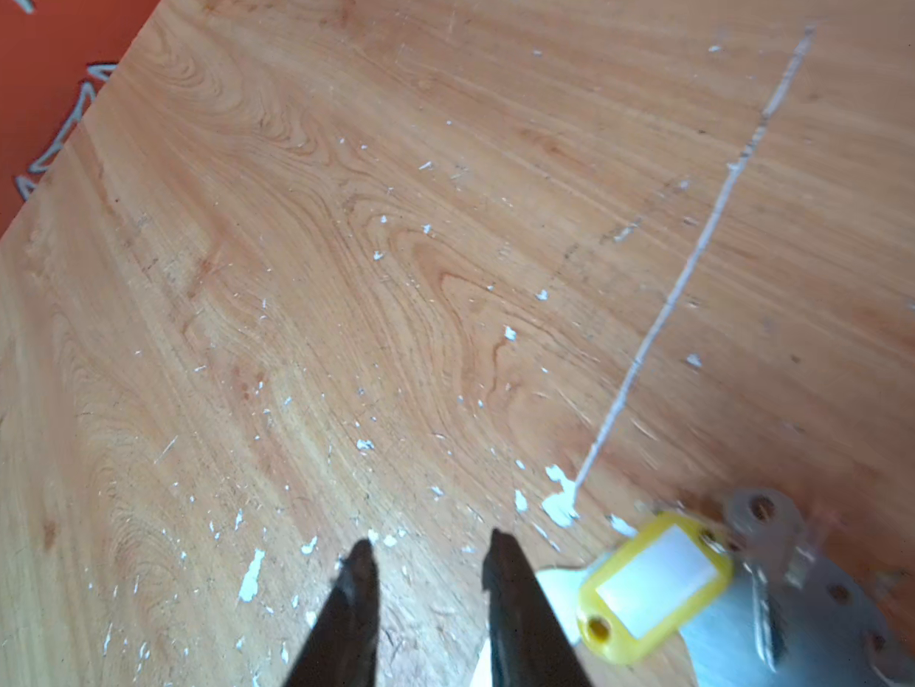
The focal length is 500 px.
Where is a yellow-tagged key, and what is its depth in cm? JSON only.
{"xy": [660, 580], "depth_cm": 13.8}
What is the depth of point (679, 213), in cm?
17.5
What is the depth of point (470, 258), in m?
0.212
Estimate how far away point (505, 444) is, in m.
0.179
